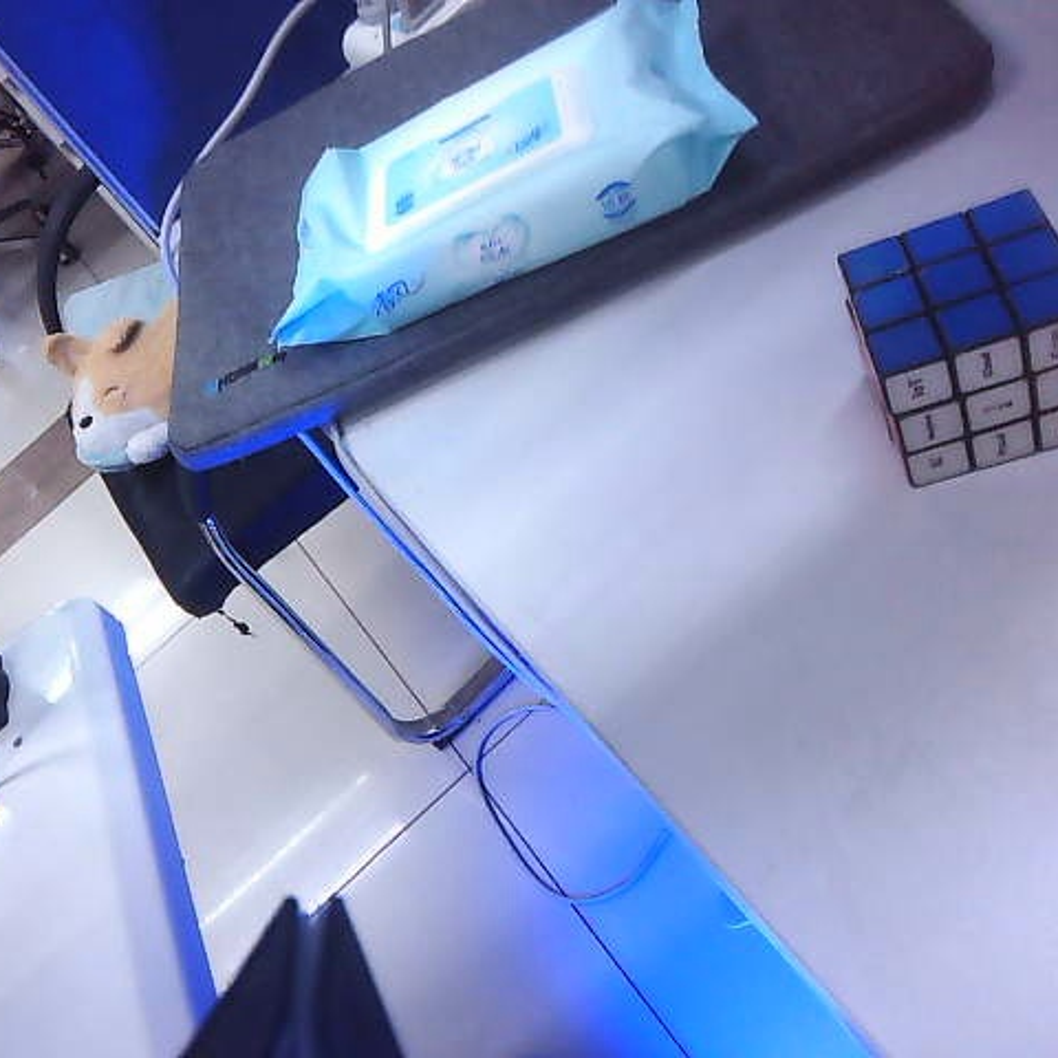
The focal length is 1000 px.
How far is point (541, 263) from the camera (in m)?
0.460
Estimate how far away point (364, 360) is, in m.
0.492
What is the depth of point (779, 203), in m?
0.434
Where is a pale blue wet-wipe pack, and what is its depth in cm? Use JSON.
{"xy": [609, 126], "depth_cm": 42.6}
